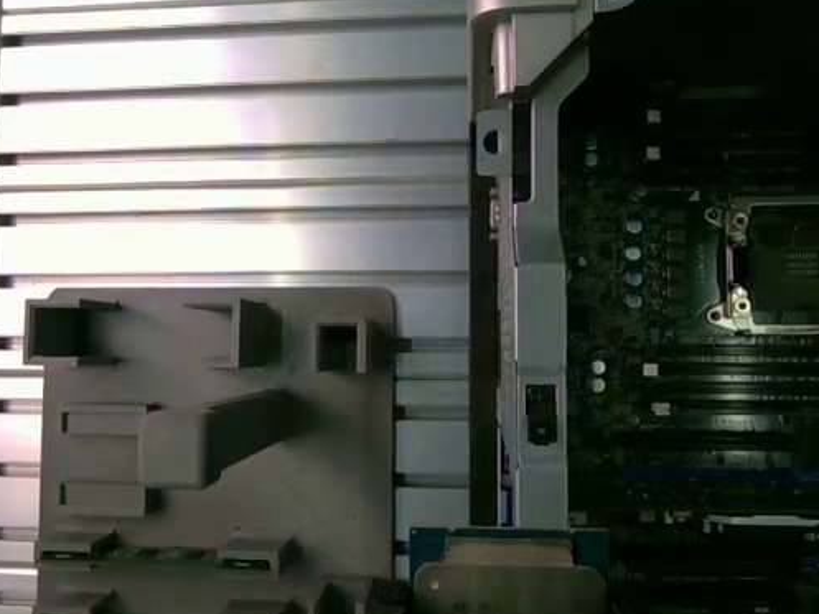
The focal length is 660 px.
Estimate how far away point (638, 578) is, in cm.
34.2
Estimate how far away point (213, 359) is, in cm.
38.8
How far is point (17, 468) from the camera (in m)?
0.405
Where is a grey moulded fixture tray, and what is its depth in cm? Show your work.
Location: (216, 506)
Edges: (43, 465), (393, 465)
Size in the image = 393 - 43 = 350 px
Actual size ≈ 21.2 cm
Distance from the camera = focal length · actual size / size in the image = 660 · 21.2 / 350 = 40.0 cm
